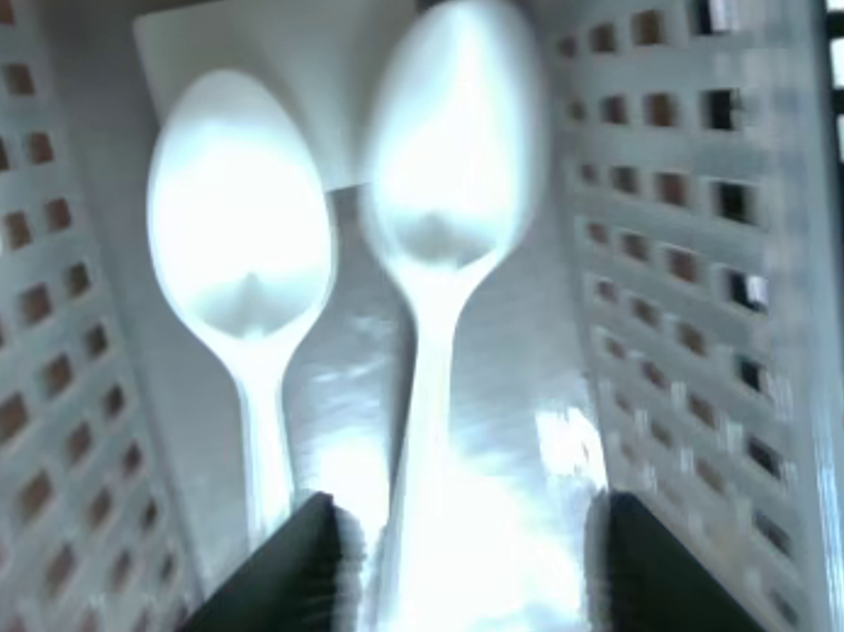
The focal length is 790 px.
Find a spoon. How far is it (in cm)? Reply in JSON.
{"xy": [244, 249], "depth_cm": 17.7}
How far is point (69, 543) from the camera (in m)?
0.135
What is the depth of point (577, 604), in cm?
20.8
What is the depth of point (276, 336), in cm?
18.2
